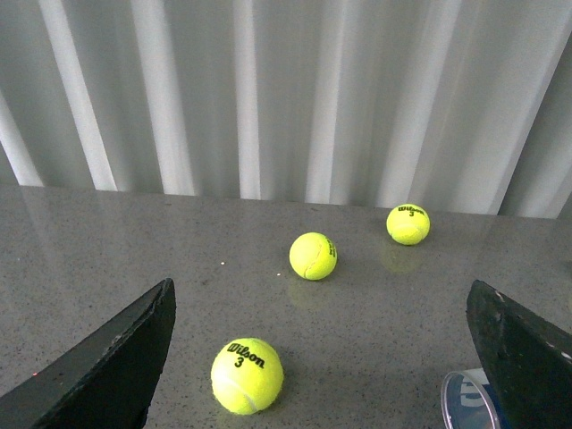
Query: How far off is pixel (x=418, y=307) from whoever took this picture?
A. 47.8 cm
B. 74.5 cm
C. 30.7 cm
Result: A
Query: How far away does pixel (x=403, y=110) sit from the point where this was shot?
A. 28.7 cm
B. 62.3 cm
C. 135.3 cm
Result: B
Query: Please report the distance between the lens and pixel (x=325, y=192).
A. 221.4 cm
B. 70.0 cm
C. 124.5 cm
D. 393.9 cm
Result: B
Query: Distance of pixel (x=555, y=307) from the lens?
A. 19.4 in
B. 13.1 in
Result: A
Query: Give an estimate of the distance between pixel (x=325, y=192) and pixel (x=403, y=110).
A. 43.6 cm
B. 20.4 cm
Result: B
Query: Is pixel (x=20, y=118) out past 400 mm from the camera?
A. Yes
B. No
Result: A
